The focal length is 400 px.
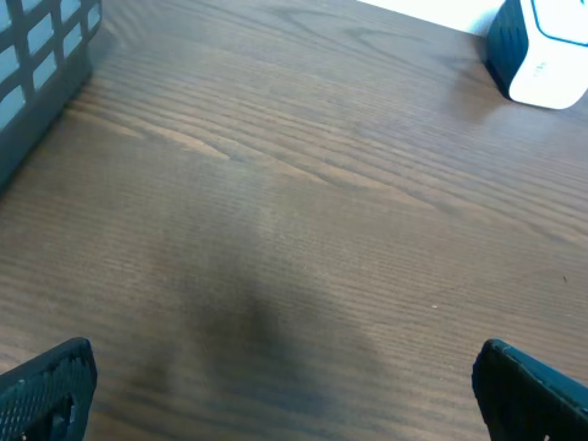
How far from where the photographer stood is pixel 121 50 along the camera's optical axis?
0.329 m

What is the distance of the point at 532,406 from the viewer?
7.6 cm

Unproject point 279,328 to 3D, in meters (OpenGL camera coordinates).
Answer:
(-0.008, -0.059, -0.215)

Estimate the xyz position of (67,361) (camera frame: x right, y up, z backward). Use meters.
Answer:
(-0.048, -0.030, -0.083)

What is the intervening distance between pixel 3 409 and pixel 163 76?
30.2 cm

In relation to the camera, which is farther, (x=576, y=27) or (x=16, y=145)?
(x=576, y=27)

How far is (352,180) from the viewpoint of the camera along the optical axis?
0.299m

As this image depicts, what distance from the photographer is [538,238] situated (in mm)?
310

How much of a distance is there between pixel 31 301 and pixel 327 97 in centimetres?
27.5

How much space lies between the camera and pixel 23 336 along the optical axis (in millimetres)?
181

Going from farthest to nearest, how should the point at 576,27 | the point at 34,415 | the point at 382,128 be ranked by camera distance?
the point at 576,27, the point at 382,128, the point at 34,415

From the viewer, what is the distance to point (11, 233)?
0.686 ft

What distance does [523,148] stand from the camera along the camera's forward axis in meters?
0.383

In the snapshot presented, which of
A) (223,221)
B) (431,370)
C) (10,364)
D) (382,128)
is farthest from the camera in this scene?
(382,128)

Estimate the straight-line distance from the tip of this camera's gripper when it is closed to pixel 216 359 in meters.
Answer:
0.113

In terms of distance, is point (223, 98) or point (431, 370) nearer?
point (431, 370)

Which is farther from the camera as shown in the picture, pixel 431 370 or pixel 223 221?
pixel 223 221

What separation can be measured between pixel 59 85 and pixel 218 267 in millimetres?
156

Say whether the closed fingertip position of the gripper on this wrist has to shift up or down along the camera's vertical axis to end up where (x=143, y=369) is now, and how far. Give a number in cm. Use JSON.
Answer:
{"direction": "down", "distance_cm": 3.7}

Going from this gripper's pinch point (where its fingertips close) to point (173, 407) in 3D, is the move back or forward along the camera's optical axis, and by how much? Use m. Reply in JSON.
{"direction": "forward", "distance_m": 0.084}

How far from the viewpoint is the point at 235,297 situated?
0.720 feet

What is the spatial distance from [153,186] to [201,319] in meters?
0.095

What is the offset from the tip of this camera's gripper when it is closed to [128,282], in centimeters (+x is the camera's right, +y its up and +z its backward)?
(-8.5, 0.1, -11.4)

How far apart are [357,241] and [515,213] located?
0.483ft

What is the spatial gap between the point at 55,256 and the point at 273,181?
0.464ft

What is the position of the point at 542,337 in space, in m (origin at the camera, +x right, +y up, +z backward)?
(0.156, -0.074, -0.254)

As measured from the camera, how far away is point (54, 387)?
0.255ft
